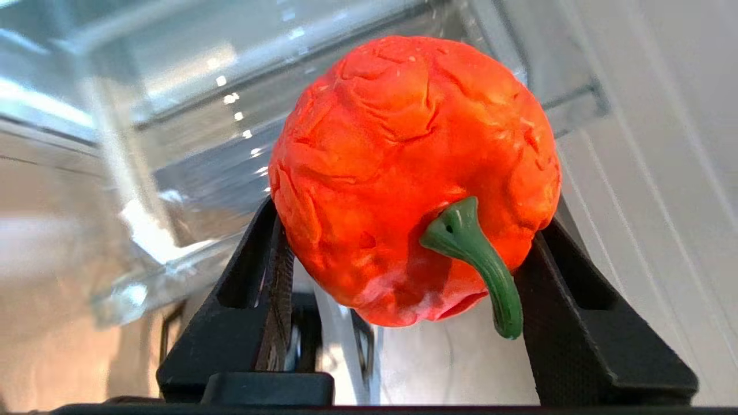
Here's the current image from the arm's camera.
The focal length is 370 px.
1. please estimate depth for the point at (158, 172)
approx. 442 mm
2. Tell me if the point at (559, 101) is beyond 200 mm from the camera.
yep
